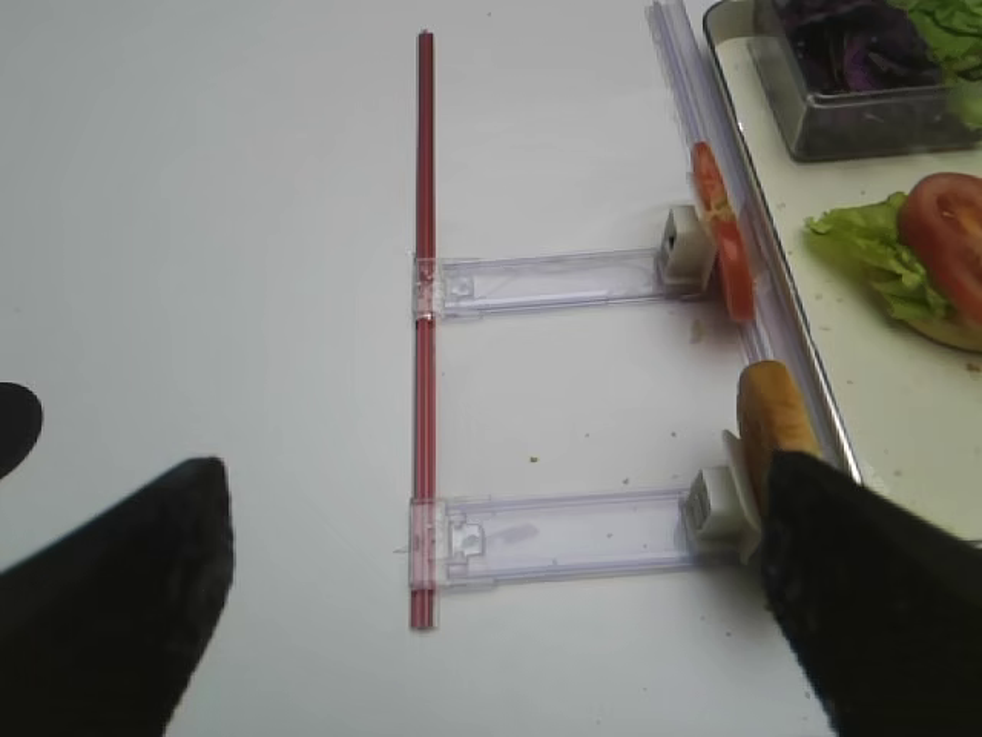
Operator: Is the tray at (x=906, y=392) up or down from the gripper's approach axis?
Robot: It's down in the gripper's frame.
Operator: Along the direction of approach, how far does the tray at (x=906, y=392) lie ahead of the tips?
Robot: About 8.6 in along the axis.
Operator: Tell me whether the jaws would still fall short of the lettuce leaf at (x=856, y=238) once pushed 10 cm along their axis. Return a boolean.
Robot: true
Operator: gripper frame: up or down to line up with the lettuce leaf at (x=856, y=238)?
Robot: Move down.
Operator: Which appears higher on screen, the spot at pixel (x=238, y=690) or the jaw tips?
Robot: The jaw tips are higher in the camera image.
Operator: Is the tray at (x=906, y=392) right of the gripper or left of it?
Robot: The answer is right.
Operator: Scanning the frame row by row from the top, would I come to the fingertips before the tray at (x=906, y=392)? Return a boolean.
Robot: False.
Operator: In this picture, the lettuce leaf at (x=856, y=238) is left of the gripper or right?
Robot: Right, judging by the image.
